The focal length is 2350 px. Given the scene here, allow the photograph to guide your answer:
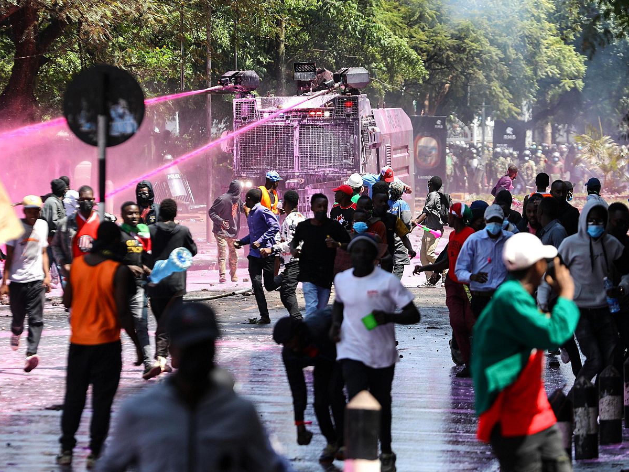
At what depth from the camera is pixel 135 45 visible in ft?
178

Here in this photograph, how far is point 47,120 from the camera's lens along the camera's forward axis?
213ft

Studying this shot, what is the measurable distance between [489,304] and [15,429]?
7279mm

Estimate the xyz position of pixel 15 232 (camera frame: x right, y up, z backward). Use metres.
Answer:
(-1.59, 0.02, -12.51)

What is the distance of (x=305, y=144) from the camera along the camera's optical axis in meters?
47.3

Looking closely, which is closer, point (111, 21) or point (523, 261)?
point (523, 261)

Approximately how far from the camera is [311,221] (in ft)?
72.6

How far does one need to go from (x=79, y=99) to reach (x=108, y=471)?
27.9ft

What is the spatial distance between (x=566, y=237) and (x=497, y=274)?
126 centimetres

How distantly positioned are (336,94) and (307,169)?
5.26 ft

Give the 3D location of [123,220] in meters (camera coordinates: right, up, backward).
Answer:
(-1.67, 0.14, -20.57)

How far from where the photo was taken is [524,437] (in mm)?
10022

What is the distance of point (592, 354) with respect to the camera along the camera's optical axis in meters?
16.7

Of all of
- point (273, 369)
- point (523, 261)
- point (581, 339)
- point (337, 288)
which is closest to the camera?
point (523, 261)

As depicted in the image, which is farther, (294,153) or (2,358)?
(294,153)

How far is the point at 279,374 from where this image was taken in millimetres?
21451

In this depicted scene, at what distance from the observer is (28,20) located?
47432mm

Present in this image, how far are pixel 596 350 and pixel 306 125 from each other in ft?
102

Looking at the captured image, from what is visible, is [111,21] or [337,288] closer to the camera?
[337,288]

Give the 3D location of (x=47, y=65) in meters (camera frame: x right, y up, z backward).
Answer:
(-6.46, 4.11, -56.83)

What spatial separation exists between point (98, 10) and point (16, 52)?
4.07 meters

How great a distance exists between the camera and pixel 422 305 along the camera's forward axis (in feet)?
108

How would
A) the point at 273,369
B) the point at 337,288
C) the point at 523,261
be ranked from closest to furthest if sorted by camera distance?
the point at 523,261 < the point at 337,288 < the point at 273,369
